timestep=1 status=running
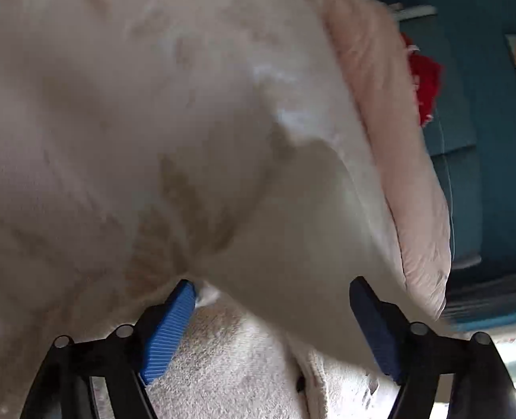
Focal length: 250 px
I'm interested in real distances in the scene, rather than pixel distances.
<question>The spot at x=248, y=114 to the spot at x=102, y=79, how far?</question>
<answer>~118 mm</answer>
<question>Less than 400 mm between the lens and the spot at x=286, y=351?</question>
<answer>yes</answer>
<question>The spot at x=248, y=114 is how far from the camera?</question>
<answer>~186 mm</answer>
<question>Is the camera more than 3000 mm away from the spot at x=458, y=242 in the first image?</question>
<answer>no</answer>
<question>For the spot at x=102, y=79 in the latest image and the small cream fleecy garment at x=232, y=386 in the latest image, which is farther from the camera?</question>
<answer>the small cream fleecy garment at x=232, y=386 in the latest image</answer>
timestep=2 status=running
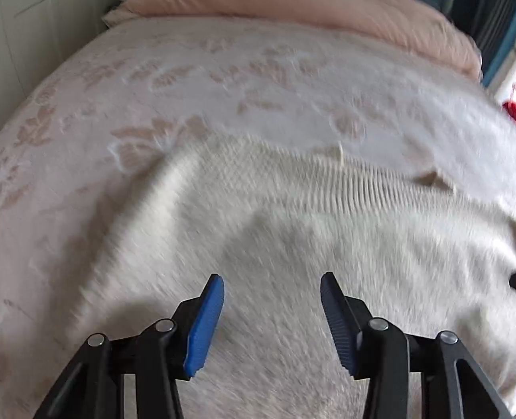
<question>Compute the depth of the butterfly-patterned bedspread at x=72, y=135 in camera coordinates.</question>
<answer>~233 mm</answer>
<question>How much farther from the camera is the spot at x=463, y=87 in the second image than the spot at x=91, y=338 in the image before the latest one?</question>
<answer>555 mm</answer>
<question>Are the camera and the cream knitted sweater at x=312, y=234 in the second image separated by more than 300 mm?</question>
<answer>no</answer>
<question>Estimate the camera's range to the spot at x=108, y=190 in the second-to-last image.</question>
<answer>~96 mm</answer>
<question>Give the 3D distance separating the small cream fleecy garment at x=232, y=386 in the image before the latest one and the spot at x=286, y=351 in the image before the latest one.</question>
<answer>~67 mm</answer>
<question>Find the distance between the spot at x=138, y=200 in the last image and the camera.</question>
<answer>~188 mm</answer>
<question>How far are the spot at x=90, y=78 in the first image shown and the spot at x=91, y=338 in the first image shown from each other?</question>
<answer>~120 mm</answer>
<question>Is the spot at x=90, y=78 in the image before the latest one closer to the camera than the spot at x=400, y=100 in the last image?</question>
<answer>yes</answer>
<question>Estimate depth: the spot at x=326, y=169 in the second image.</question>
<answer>~230 mm</answer>
